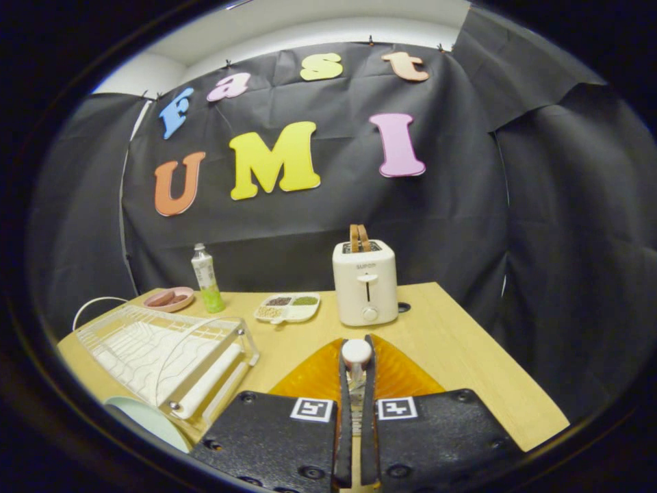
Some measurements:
### What is the true 3D distance from the bottle at (207, 277) to the wooden table at (461, 342)?
Approximately 0.608 meters

### What is the true 3D distance from the toaster at (365, 283) to the point at (479, 235)?
Approximately 0.598 meters

### What is the true 3D distance from the divided tray at (287, 308) to the point at (205, 279)?
Approximately 0.244 meters

### What is the true 3D distance from the point at (248, 379) to the point at (299, 203)?
Approximately 0.624 meters

### What is the true 3D distance from the point at (334, 326) to the point at (523, 230)?
Approximately 0.736 meters

### Which sits in front relative to the camera, the divided tray at (287, 308) or the wooden table at (461, 342)?
The wooden table

